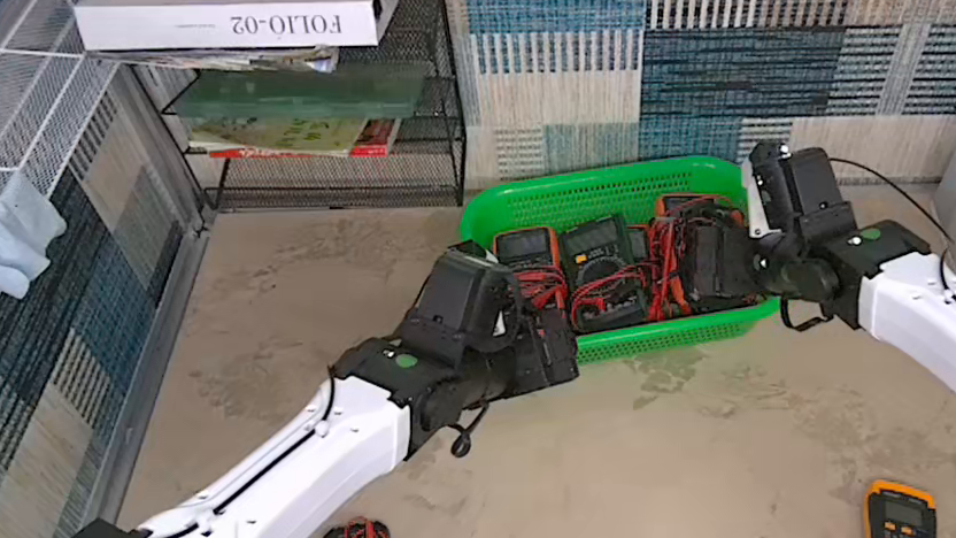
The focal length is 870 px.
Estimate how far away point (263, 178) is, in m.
1.218
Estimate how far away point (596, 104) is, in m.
1.161
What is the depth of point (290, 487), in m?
0.507
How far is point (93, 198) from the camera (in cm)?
102.9
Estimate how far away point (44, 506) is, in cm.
91.7
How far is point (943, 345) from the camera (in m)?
0.592
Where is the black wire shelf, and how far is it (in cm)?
(380, 123), 106.6 cm
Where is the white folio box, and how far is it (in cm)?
(246, 4), 82.2 cm
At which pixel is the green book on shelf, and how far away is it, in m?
(267, 91), 1.010 m
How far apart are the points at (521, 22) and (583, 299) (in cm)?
34.8
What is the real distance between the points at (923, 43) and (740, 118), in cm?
24.4
